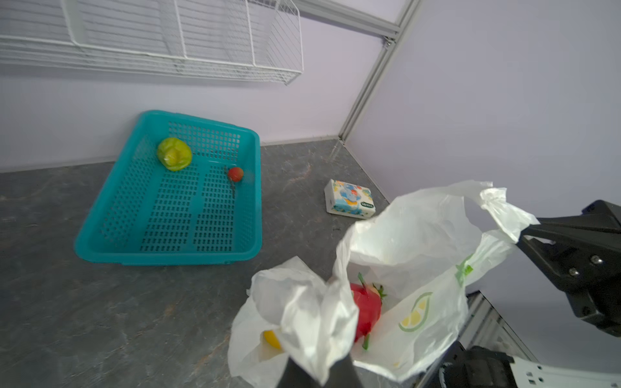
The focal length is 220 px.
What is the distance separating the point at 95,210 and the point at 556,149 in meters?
0.933

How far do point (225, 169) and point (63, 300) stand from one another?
0.376m

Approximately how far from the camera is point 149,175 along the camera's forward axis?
499 millimetres

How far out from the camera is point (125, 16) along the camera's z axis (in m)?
0.378

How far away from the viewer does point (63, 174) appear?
45.9 cm

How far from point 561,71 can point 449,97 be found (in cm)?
22.5

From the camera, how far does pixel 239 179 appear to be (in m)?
0.587

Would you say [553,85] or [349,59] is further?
[349,59]

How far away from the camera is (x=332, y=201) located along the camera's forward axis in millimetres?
635

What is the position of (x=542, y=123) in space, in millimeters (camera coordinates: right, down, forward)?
(543, -150, 518)

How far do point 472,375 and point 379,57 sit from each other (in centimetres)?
84.9

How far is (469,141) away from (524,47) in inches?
8.75

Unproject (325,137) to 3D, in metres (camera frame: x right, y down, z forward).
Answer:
(0.048, -0.209, 0.917)

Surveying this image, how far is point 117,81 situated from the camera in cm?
44.4

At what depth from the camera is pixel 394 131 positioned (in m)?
0.809

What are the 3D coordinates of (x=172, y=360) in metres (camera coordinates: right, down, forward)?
(-0.227, 0.255, 0.351)

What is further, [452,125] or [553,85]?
[452,125]

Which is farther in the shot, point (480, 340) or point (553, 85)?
point (480, 340)

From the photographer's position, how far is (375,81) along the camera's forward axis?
81.3cm

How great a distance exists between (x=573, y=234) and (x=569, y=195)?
0.476 m

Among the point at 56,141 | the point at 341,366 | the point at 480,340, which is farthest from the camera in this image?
the point at 480,340

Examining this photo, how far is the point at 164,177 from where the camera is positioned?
532mm

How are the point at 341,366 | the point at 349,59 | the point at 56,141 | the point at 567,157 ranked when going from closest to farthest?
the point at 341,366
the point at 56,141
the point at 567,157
the point at 349,59
